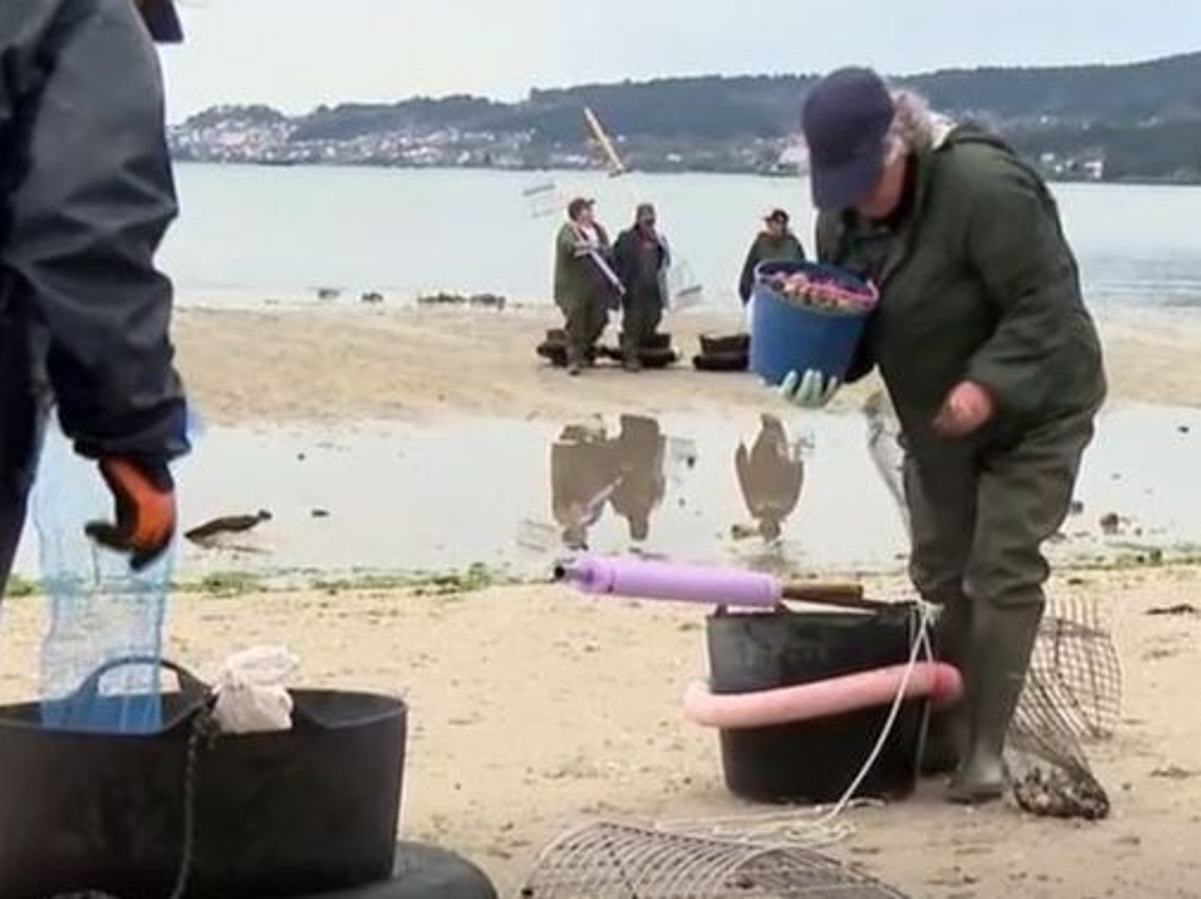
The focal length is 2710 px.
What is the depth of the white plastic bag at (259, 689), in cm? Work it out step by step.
Edges: (253, 646), (253, 733)
True size ~ 15.5 cm
Size in pixels = 733 - 646 = 87 px
Depth = focal length * true size / size in pixels = 2710 * 15.5 / 87 = 482.8 cm
